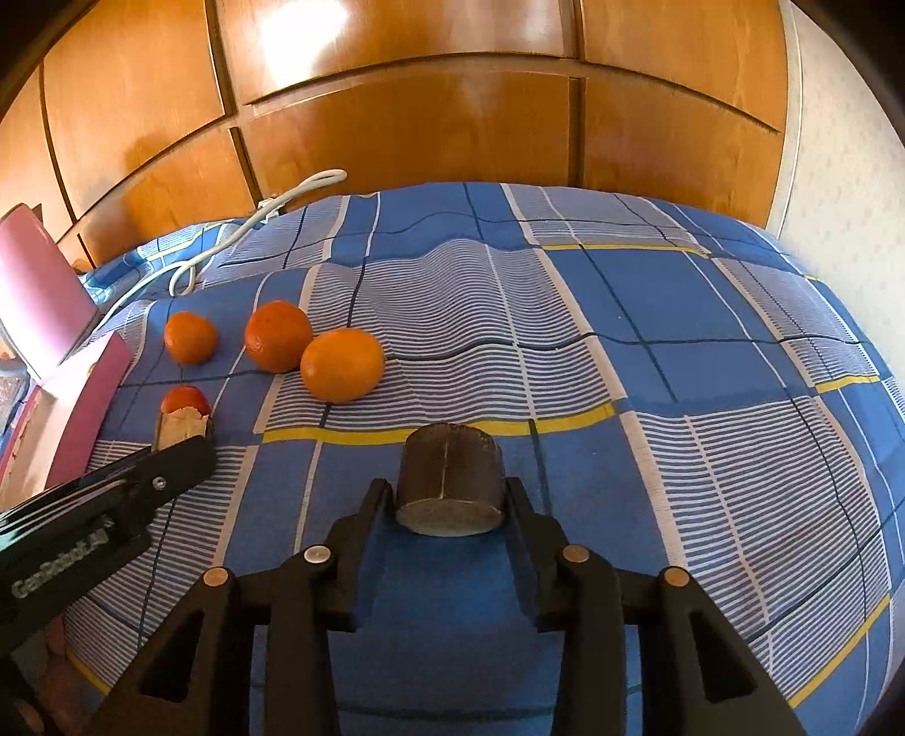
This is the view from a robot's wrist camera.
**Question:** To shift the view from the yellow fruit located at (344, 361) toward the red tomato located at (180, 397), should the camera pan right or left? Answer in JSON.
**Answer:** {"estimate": "left"}

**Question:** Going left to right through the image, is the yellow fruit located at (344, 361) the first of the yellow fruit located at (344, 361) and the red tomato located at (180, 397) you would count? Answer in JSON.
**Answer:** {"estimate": "no"}

